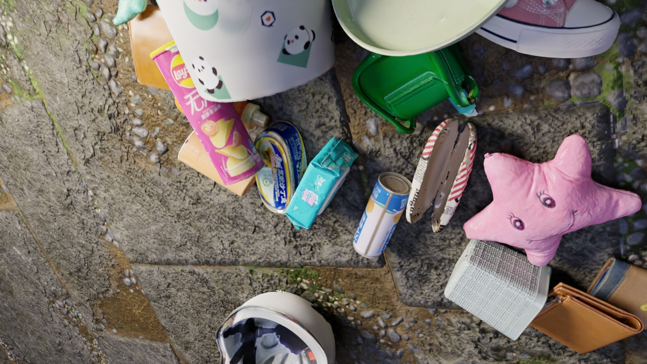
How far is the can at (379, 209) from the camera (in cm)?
70.2
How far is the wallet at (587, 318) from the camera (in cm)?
63.2
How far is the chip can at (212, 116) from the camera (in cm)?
67.0
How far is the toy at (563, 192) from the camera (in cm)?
58.0
